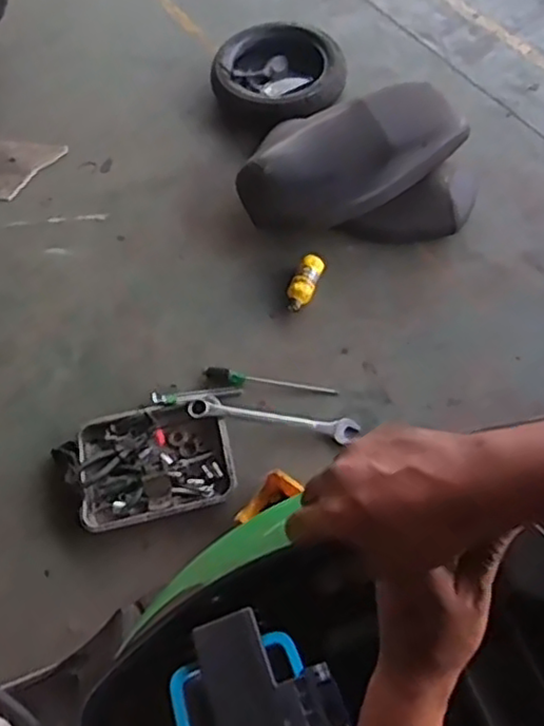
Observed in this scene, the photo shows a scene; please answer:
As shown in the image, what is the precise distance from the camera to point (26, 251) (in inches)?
76.94

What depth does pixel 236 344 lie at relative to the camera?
173.2 cm

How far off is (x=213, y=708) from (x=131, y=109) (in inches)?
73.14

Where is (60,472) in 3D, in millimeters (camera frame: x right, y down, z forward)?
(-474, 242, 1559)

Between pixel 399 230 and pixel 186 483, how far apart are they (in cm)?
87.4

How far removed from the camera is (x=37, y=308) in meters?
1.81

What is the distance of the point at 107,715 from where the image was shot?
2.700 ft

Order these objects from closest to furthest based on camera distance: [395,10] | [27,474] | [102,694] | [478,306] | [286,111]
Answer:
[102,694] → [27,474] → [478,306] → [286,111] → [395,10]

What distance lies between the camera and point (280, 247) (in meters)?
1.81

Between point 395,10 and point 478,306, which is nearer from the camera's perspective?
point 478,306

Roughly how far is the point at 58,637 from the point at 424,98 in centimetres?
155.3

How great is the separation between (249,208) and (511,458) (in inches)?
60.79

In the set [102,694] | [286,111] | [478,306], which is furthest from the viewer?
[286,111]

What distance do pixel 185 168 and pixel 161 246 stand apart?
31.8 centimetres

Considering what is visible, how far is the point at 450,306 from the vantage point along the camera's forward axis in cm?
171.5

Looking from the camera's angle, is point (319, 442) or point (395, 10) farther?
point (395, 10)

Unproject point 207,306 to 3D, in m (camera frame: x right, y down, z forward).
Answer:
(-0.167, -0.146, 1.759)

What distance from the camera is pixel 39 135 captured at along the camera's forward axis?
2.08 metres

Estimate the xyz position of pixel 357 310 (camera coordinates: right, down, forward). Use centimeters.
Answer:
(21.8, -13.4, 174.3)

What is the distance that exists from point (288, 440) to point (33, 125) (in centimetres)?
131.0

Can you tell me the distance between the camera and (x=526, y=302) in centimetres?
170.5

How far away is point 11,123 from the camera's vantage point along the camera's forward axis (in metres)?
2.09
